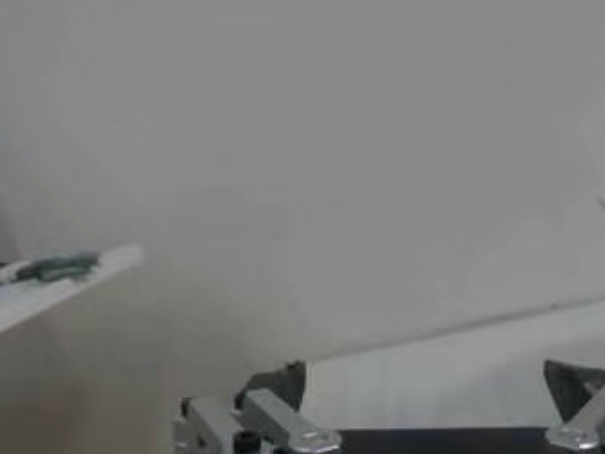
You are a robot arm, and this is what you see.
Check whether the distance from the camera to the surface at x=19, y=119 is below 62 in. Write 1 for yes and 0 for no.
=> 1
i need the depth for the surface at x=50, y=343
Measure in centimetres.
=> The range from the camera to the surface at x=50, y=343 is 87.1 cm.
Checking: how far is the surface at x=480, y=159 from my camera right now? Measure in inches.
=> The distance from the camera to the surface at x=480, y=159 is 26.6 in.
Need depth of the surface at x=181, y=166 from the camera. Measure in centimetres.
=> The estimated depth of the surface at x=181, y=166 from the camera is 76.9 cm.
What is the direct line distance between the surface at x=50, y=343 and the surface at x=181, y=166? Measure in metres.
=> Measured point to point, the surface at x=50, y=343 and the surface at x=181, y=166 are 0.319 m apart.
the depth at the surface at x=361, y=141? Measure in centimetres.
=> Measured from the camera, the surface at x=361, y=141 is 70.7 cm away.
